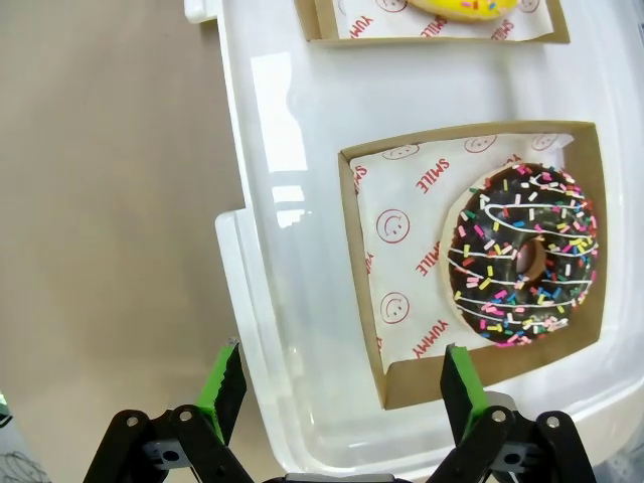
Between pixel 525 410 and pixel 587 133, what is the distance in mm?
183

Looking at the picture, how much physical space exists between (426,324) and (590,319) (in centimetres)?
10.4

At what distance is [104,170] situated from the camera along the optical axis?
18.3 cm

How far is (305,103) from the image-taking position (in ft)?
0.56

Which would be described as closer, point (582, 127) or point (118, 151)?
point (582, 127)

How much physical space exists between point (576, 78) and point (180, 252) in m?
0.26

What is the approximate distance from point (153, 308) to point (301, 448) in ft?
0.40

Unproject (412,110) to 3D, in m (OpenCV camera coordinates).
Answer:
(0.046, -0.072, 0.175)

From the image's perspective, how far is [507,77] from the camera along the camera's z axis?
17.1cm

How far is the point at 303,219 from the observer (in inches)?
7.14

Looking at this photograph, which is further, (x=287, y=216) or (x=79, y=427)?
(x=79, y=427)

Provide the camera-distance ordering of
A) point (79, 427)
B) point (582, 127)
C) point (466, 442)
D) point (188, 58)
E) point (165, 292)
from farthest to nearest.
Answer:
point (79, 427)
point (165, 292)
point (188, 58)
point (582, 127)
point (466, 442)

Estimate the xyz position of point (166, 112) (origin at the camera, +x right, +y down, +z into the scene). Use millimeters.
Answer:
(-85, -76, 178)

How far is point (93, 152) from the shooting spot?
181 mm

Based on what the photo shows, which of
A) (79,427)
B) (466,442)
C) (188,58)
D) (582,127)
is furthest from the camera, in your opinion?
(79,427)

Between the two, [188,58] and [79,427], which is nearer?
[188,58]

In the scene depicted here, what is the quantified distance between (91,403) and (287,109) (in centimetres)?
24.0

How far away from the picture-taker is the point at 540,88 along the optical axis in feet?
0.56

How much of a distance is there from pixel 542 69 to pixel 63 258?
31.6 centimetres

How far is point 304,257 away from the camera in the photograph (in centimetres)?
18.5

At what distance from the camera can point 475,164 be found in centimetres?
18.0

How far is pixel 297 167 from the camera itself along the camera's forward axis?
0.18 m

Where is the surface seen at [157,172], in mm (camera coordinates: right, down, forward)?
(-91, -43, 184)
